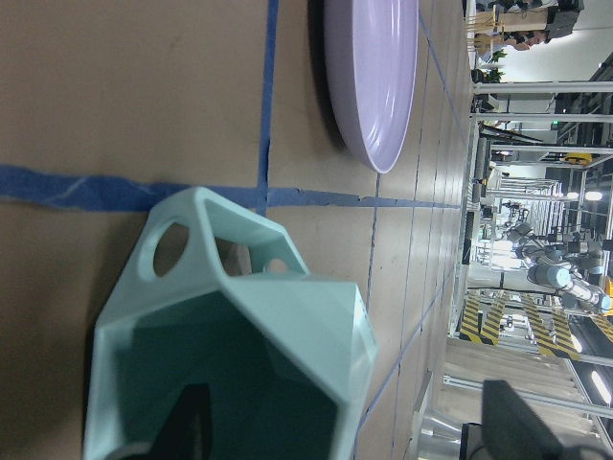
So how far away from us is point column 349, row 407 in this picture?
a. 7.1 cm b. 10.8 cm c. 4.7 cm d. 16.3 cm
b.
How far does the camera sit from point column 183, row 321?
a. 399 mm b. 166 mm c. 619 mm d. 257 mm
b.
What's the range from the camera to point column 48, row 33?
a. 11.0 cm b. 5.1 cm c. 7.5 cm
a.
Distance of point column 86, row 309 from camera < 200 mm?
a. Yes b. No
a.
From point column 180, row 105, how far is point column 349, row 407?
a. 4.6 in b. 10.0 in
a.
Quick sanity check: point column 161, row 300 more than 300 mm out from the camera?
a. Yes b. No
b.
